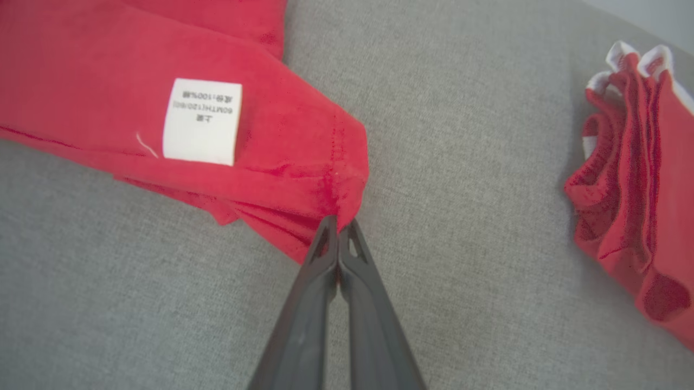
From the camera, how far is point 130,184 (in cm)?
13.8

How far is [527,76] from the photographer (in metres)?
0.186

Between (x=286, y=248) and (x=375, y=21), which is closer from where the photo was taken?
(x=286, y=248)

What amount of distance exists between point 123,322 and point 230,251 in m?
0.064

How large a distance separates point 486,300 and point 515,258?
0.102 ft

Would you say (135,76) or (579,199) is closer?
(135,76)

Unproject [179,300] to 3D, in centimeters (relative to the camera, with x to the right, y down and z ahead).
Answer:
(-8.6, 4.3, 13.2)

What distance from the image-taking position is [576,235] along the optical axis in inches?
6.12

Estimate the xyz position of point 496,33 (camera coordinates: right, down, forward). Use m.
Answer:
(0.113, -0.139, 0.195)

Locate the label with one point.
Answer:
(202, 121)

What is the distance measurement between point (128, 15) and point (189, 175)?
10.4 centimetres

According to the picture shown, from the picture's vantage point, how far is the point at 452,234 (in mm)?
151

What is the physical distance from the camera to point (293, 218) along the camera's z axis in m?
0.135

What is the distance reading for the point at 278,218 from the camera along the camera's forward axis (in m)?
0.134

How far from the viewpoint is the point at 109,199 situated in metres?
0.136

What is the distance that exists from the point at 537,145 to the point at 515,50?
8.1 cm

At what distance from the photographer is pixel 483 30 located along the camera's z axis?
19.4 centimetres
